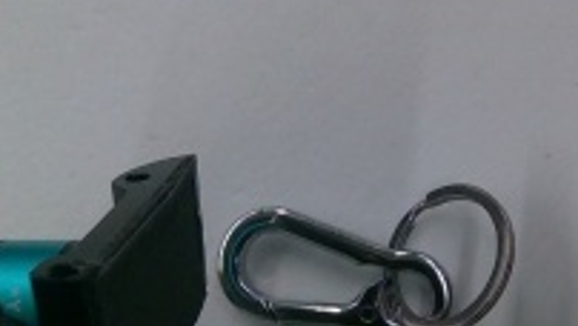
whether point 313,12 is farther from the viewer than the silver carabiner near 336,270
Answer: Yes.
What distance separates point 247,24 from the camera?
Answer: Approximately 154 mm.
Give the depth of point 270,138 relative to the camera.
Answer: Approximately 144 mm.
How far is point 1,218 from me, looking through this camera?
Answer: Approximately 150 mm.
Let me know the depth of point 536,155.
Answer: Approximately 132 mm.
How far away does point 270,10 sit from the point where this was shot?
Answer: Approximately 154 mm.
What distance is point 379,187 from the camera at?
Answer: Approximately 136 mm.
